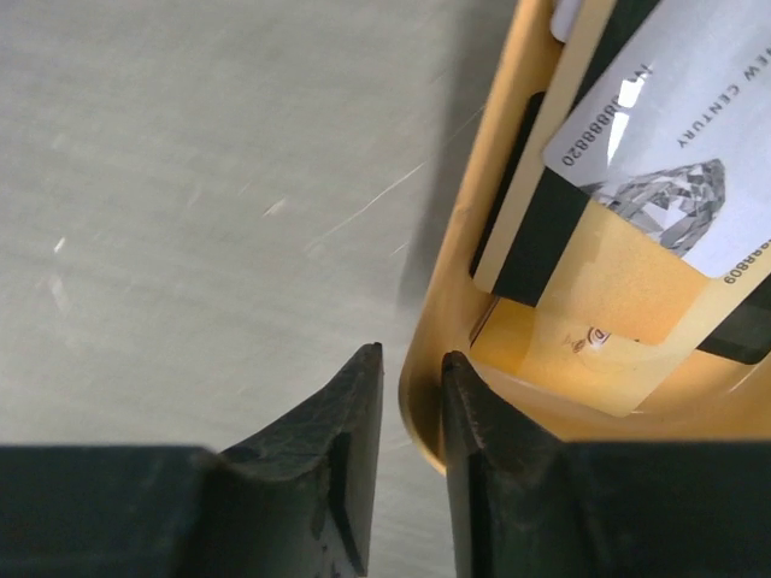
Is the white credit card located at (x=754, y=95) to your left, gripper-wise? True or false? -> False.
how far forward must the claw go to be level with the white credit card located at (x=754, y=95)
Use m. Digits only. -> 0.009
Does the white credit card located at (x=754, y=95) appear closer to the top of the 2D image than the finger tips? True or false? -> True.
